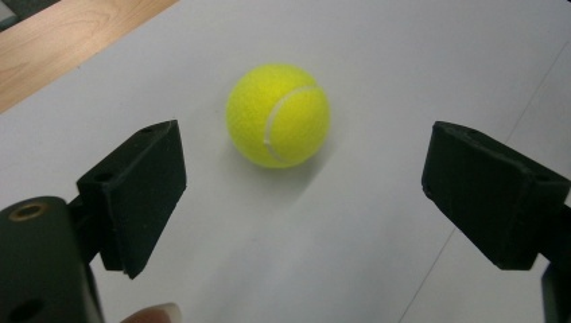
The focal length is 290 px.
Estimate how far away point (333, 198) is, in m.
0.206
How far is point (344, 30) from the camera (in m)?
0.270
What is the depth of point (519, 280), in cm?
19.6
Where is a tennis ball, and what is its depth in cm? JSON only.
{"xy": [278, 105], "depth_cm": 15.9}
